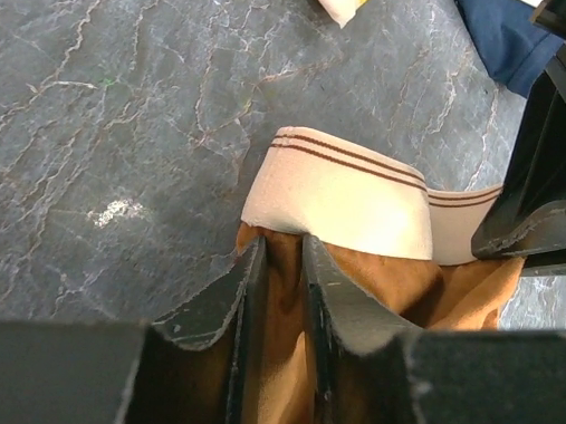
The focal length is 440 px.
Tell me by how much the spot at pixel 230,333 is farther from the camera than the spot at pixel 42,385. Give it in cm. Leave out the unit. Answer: 4.1
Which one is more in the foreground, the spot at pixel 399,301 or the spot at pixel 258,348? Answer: spot at pixel 258,348
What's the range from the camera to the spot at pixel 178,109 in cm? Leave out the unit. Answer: 14.2
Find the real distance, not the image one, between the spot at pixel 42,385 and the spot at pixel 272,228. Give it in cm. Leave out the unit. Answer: 11.4
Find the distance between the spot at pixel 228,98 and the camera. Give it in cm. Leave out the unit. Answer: 15.4
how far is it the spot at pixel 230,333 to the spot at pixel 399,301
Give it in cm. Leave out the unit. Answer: 10.2
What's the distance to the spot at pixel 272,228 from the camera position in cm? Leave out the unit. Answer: 14.5
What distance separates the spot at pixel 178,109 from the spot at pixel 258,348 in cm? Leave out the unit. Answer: 8.1
